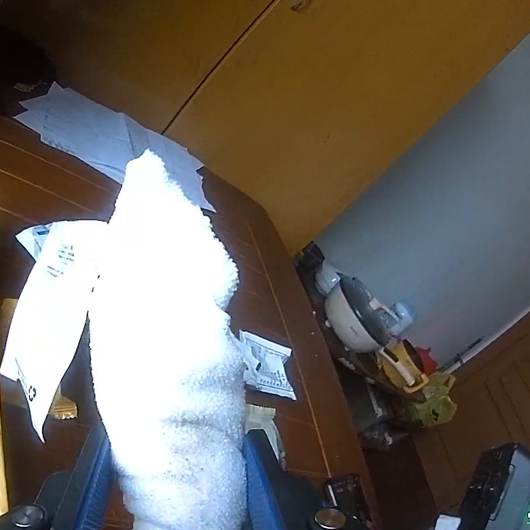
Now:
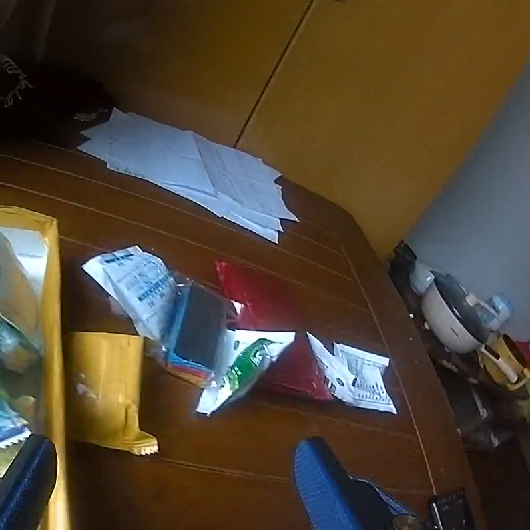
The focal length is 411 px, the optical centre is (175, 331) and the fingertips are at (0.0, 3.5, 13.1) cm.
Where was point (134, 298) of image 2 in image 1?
[61, 270]
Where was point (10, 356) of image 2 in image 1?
out of view
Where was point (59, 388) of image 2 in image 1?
out of view
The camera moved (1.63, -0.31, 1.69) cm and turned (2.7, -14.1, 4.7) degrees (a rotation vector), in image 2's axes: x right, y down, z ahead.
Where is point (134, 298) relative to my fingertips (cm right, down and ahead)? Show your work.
Same point in image 1: (61, 270)
Lens distortion: too large to triangulate
Depth by eye ≈ 28.9 cm
Right of the camera = (x - centre x) × depth / focal length = (134 - 175) × 28.9 / 411 = -2.9 cm
Down from the camera = (y - centre y) × depth / focal length = (298 - 331) × 28.9 / 411 = -2.3 cm
From the fingertips = (right, down, depth) - fingertips = (-2.9, -2.3, 28.9) - (0.0, 3.5, 13.1) = (-2.9, -5.8, 15.8) cm
Would closing now pinch that exact spot? no
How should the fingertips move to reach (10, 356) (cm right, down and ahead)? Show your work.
Same point in image 1: out of view, so can't triangulate
Depth by eye ≈ 20.1 cm
Right of the camera ≈ -8.6 cm
Down from the camera ≈ 1.3 cm
From the fingertips = (right, down, depth) - fingertips = (-8.6, 1.3, 20.1) - (0.0, 3.5, 13.1) = (-8.6, -2.2, 7.0) cm
Would closing now pinch that exact spot? no
